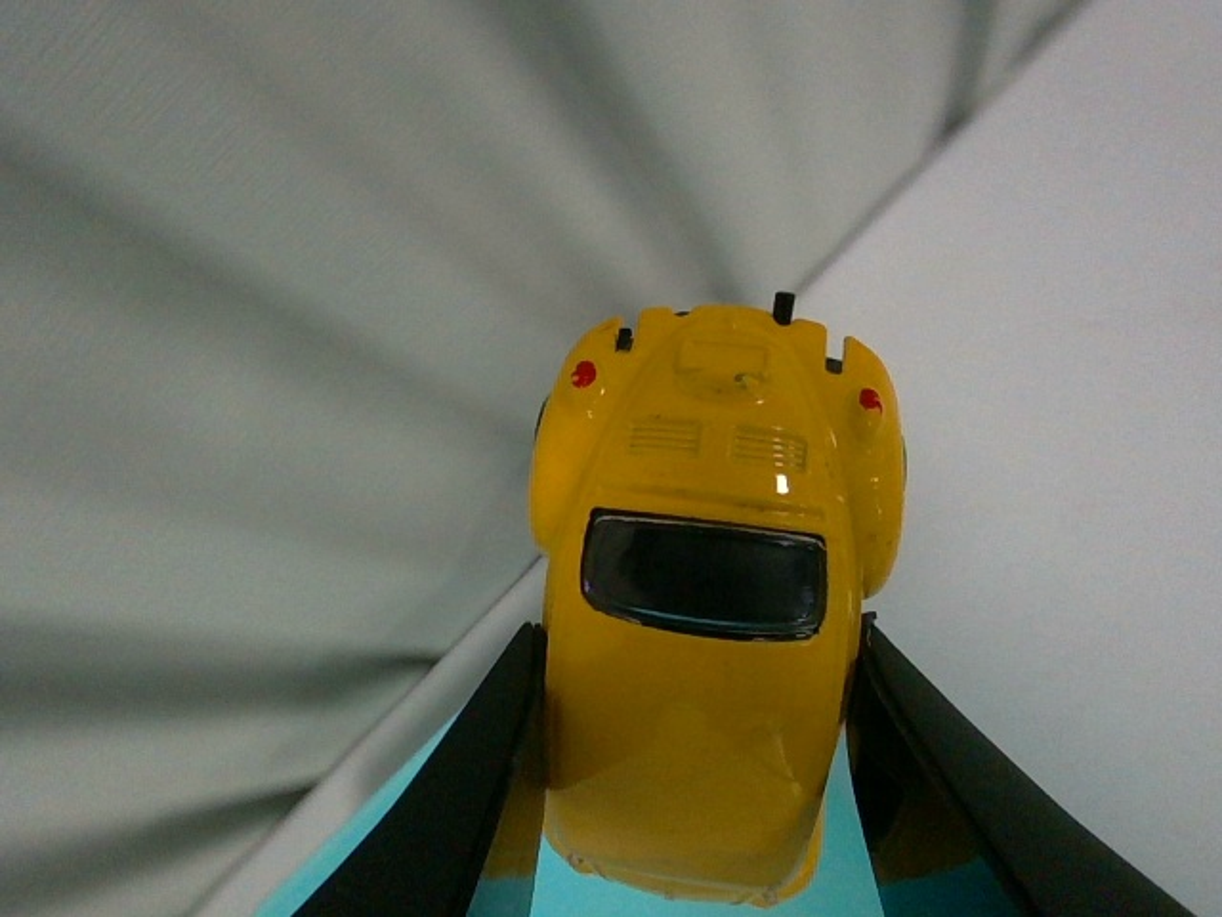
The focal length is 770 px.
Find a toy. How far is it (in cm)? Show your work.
Position in the image: (705, 595)
Opposite edges: (545, 599), (860, 599)
Apparent size = 860 − 545 = 315 px
True size ≈ 3.5 cm
Depth = focal length × true size ÷ apparent size = 770 × 3.5 ÷ 315 = 8.6 cm
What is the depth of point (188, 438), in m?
0.207
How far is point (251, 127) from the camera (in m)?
0.161
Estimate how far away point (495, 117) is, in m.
0.196
